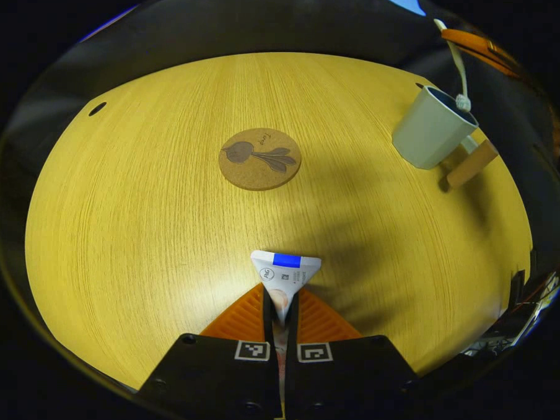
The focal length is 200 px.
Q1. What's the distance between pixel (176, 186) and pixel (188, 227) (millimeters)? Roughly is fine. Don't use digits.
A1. Fifty-two millimetres

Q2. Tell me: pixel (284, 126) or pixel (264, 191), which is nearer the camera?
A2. Pixel (264, 191)

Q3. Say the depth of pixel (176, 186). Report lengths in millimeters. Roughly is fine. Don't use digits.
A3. One hundred eighty millimetres

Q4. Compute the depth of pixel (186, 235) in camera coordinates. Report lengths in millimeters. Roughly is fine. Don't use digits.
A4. One hundred sixty-two millimetres

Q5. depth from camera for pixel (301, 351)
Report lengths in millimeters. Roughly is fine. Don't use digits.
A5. Sixty-three millimetres

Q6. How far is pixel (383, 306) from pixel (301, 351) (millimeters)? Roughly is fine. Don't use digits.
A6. One hundred twenty-two millimetres

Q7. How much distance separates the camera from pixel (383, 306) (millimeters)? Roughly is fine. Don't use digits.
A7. One hundred forty-four millimetres

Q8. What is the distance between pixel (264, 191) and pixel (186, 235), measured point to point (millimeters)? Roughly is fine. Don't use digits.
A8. Eighty-five millimetres

